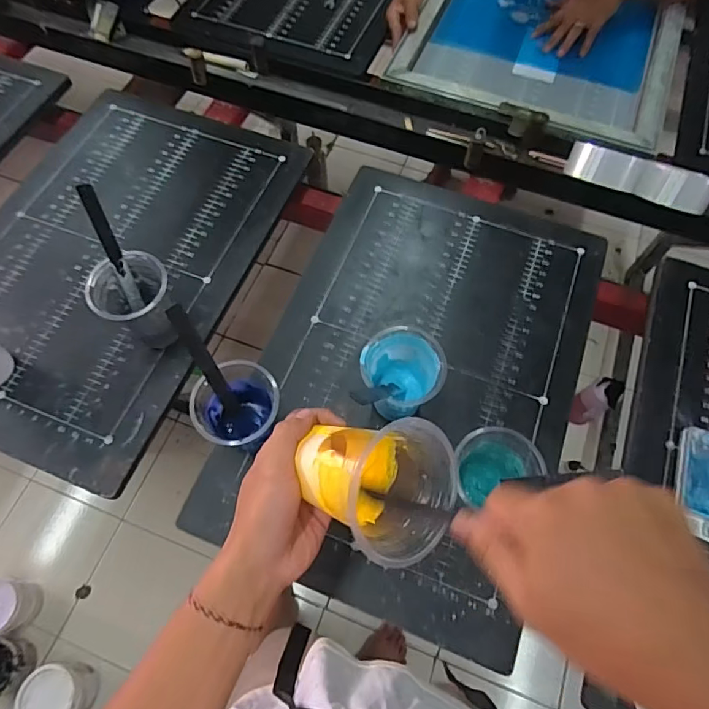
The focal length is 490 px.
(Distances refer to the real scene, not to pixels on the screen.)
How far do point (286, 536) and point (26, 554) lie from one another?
137.2cm

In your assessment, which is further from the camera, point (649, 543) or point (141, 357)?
point (141, 357)

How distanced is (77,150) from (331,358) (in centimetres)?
53.7

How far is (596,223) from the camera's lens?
1.74 metres

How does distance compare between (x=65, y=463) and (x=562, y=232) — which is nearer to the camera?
(x=65, y=463)

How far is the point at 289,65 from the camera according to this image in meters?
0.86

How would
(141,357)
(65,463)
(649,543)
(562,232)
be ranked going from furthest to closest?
(562,232) > (141,357) > (65,463) > (649,543)

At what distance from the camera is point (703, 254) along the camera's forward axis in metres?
1.67

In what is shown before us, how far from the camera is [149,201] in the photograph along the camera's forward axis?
74.5cm

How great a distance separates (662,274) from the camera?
70.3 cm

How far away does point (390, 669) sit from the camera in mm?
506

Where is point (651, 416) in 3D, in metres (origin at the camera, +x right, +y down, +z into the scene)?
(0.368, 0.077, 0.608)

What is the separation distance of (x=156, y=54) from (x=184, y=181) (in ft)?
0.87

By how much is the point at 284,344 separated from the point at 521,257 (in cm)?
36.6

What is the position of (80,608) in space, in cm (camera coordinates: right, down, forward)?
(-70.0, 64.6, 125.0)

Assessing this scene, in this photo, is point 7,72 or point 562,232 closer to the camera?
point 562,232

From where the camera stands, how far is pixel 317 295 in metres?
0.69

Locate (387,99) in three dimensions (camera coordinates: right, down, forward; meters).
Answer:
(0.057, -0.437, 0.839)

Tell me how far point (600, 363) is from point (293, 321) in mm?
1209

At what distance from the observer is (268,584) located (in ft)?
1.11

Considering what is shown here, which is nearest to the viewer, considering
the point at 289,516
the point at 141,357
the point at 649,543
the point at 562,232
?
the point at 649,543

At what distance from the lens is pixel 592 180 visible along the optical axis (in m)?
0.70

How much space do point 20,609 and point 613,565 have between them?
140.3 cm
